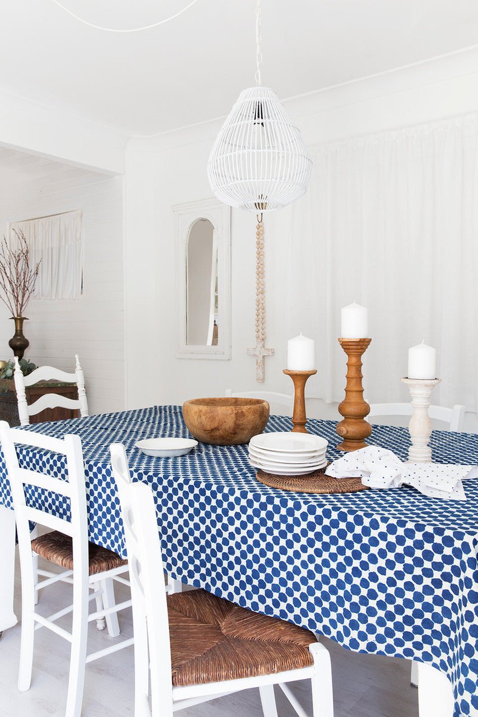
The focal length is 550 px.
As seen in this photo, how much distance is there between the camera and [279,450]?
1.45 m

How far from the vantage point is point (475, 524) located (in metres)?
1.10

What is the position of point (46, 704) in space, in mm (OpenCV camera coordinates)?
(-617, 1109, 1773)

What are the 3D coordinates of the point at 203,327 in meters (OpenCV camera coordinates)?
(-0.27, -0.23, 4.15)

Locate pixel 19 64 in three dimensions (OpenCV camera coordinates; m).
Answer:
(-1.23, -1.65, 3.10)

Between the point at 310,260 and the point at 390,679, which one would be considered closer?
the point at 390,679

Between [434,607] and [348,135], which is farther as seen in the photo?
[348,135]

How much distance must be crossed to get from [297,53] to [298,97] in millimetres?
553

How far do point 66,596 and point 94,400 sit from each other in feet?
7.21

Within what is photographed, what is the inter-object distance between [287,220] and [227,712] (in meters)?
2.82

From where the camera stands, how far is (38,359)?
5.07 m

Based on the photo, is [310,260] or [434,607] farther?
[310,260]

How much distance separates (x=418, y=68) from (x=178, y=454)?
2.64 meters

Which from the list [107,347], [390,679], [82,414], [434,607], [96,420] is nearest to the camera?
[434,607]

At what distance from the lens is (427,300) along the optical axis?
3.10m

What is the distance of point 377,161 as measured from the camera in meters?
3.27

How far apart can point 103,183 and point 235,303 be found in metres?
1.51

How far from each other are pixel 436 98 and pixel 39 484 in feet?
9.37

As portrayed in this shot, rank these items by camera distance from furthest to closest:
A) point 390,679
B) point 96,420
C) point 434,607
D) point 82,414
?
1. point 82,414
2. point 96,420
3. point 390,679
4. point 434,607

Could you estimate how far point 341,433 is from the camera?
1716 millimetres

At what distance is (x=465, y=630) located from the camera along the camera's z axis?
96 centimetres

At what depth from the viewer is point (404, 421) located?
330 cm

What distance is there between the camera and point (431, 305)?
3100 mm
